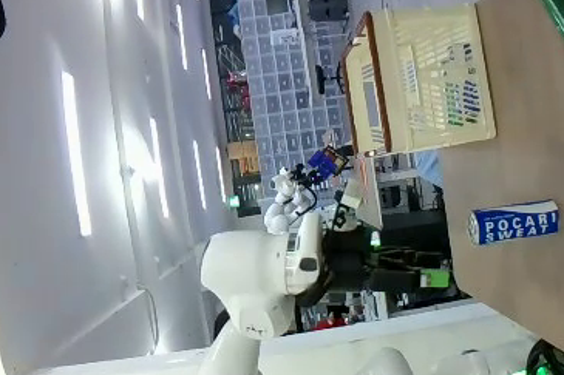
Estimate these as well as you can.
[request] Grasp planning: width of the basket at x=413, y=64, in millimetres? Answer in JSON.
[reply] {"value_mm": 242}
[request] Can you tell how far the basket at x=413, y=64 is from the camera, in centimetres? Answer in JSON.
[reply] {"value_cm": 90.6}
